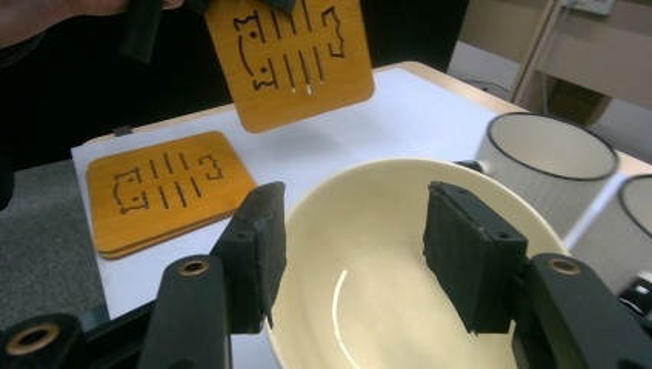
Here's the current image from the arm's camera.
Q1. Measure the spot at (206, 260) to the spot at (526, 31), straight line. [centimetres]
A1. 188.2

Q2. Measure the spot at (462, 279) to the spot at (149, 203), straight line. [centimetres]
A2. 29.7

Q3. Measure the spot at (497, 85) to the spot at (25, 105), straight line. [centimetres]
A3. 240.8

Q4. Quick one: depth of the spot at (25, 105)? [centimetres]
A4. 102.4

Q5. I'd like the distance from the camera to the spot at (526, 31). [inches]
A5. 59.9

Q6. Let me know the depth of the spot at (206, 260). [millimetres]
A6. 69

